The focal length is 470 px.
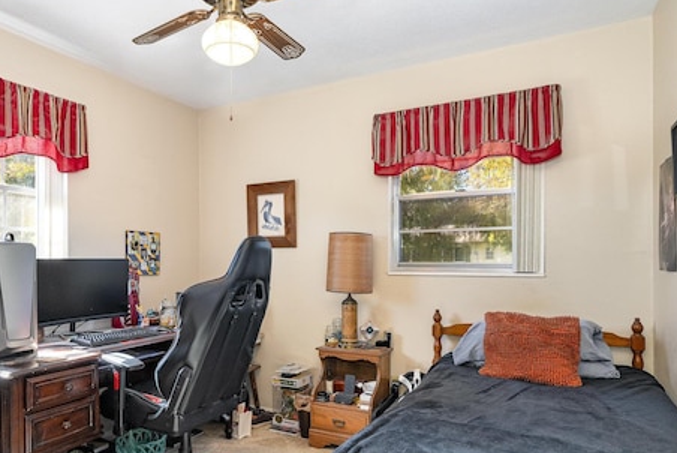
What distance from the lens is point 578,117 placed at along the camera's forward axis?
314 cm

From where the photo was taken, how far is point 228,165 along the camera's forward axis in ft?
13.7

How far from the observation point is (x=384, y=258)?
356 centimetres

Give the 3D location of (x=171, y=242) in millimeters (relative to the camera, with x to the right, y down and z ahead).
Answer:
(-1408, 132, 3857)

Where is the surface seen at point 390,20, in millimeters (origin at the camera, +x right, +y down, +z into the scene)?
(286, -1191, 2897)

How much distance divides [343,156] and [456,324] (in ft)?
4.92

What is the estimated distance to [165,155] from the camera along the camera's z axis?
152 inches

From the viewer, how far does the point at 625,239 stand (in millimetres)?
3002

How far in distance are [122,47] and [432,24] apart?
6.38ft

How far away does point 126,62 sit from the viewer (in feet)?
10.6

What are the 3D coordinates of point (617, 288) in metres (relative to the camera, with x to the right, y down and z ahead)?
(1.64, 0.38, 3.00)

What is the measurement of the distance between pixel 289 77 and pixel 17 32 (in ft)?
5.93

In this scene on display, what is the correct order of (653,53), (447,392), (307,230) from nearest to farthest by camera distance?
(447,392) < (653,53) < (307,230)

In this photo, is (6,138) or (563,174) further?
(563,174)

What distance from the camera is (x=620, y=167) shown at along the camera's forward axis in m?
3.04

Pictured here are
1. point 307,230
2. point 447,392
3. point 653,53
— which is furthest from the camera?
point 307,230

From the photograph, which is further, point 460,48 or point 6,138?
point 460,48

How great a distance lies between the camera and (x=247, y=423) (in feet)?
10.9

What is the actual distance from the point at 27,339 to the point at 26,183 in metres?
1.27

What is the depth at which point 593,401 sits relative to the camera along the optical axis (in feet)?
7.18

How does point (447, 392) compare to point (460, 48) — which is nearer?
point (447, 392)

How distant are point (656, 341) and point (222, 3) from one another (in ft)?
9.43

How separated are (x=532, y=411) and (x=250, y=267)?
1357mm
